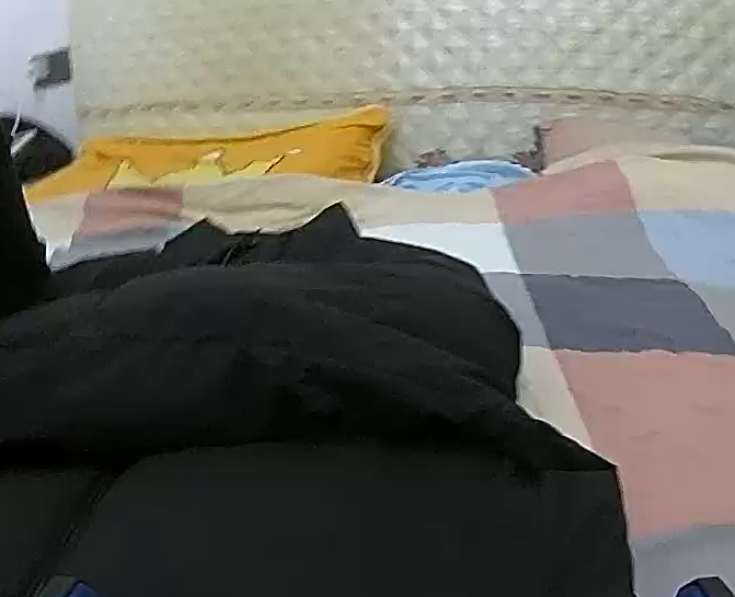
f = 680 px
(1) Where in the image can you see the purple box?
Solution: not found
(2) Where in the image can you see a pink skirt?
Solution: not in view
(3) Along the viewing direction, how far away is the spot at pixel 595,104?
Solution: 104.4 cm
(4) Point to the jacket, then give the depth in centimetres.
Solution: 280,594, 25.5 cm
